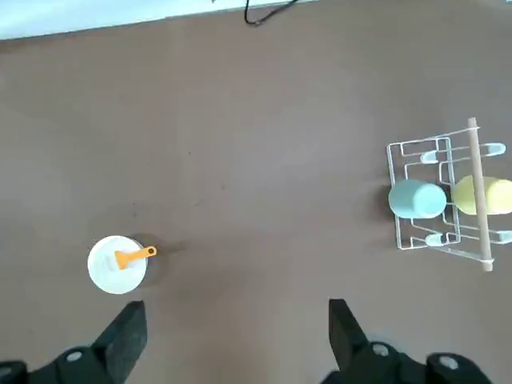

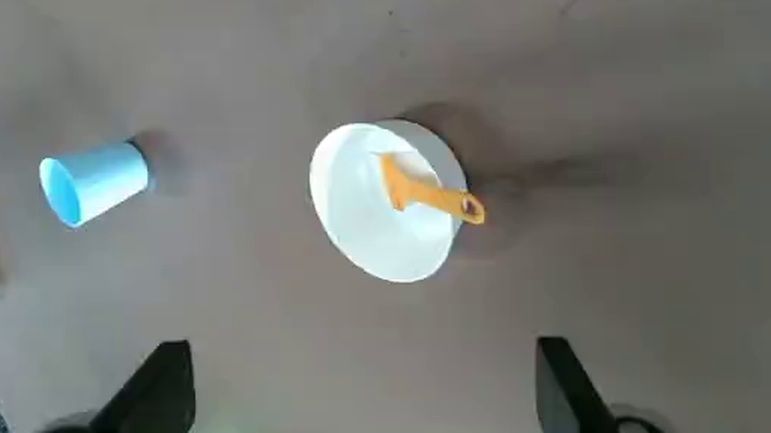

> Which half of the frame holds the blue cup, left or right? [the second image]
left
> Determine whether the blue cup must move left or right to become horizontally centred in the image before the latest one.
left
